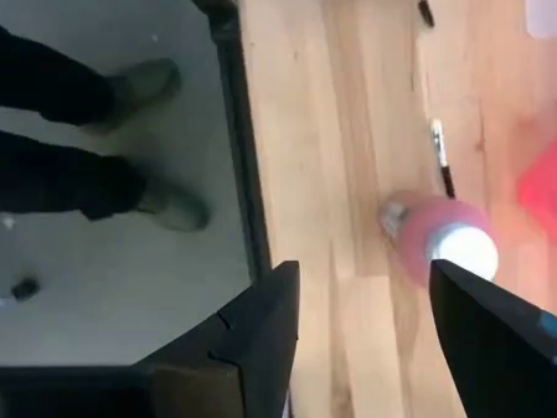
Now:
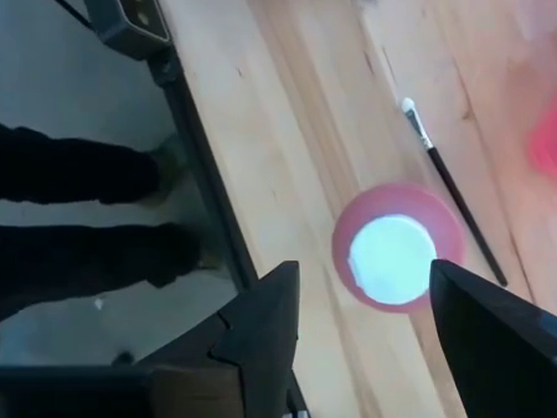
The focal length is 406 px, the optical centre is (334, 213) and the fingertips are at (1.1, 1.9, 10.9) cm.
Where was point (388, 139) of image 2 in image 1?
[412, 149]
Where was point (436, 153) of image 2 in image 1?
[447, 171]
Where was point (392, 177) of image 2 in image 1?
[407, 181]
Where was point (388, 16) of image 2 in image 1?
[437, 50]
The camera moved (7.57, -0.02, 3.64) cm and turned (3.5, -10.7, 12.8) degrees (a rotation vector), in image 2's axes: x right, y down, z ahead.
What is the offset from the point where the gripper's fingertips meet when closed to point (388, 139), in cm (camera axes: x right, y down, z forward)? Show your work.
Match in image 1: (412, 149)
Lens distortion: small
Corrected for the turn = (412, 149) rotated by (-3.5, 10.7, -12.8) degrees = (478, 146)
Disparity in x = 478 - 388 = 90 px
Pixels from centre = 478 - 334 = 144 px
Depth = (focal length * move right - pixels from centre * move ahead) / disparity = (406 * 7.57 - 144 * 3.64) / 90 = (3073.42 - 524.16) / 90 = 2549.26 / 90 = 28.3 cm
Right of the camera = (x - centre x) * depth / focal length = (388 - 334) * 28.3 / 406 = 3.8 cm
Down from the camera = (y - centre y) * depth / focal length = (139 - 213) * 28.3 / 406 = -5.2 cm
Offset = (right, down, depth) - fingertips = (3.8, -5.2, 28.3) - (1.1, 1.9, 10.9) = (2.7, -7.1, 17.4) cm
Between the fingers? no
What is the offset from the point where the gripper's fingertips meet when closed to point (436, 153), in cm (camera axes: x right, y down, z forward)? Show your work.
Match in image 1: (447, 171)
Lens distortion: small
Corrected for the turn = (447, 171) rotated by (-3.5, 10.7, -12.8) degrees = (522, 159)
Disparity in x = 522 - 436 = 86 px
Pixels from centre = 522 - 334 = 188 px
Depth = (focal length * move right - pixels from centre * move ahead) / disparity = (406 * 7.57 - 188 * 3.64) / 86 = (3073.42 - 684.32) / 86 = 2389.1 / 86 = 27.8 cm
Right of the camera = (x - centre x) * depth / focal length = (436 - 334) * 27.8 / 406 = 7.0 cm
Down from the camera = (y - centre y) * depth / focal length = (153 - 213) * 27.8 / 406 = -4.1 cm
Offset = (right, down, depth) - fingertips = (7.0, -4.1, 27.8) - (1.1, 1.9, 10.9) = (5.9, -6.0, 16.9) cm
Between the fingers? no
